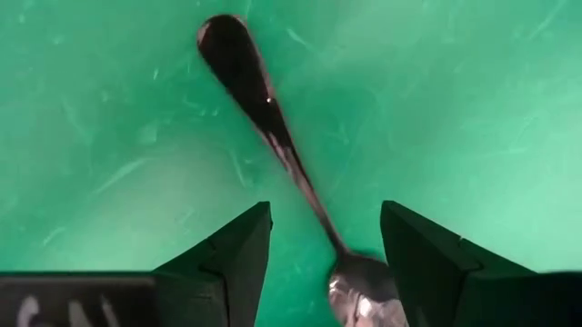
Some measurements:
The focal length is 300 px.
For the log: distance between the dark plain-metal spoon at (272, 136) and the point at (477, 38)? Use centimeters.
8.9
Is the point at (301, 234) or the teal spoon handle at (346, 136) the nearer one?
Can't see any teal spoon handle
